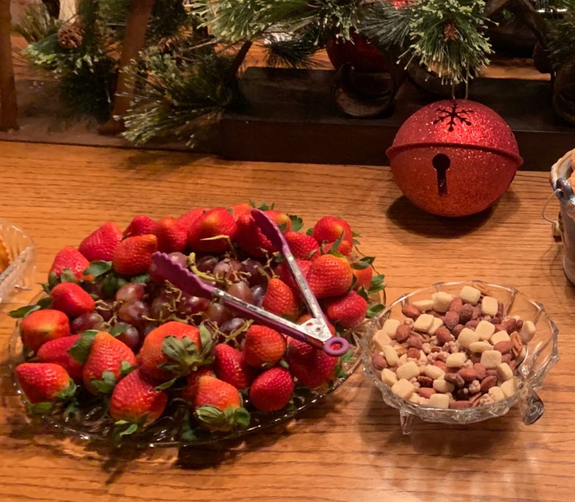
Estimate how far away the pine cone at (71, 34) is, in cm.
103.6
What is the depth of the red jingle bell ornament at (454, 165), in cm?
79.2
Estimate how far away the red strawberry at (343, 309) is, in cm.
59.6
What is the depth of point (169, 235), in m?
0.64
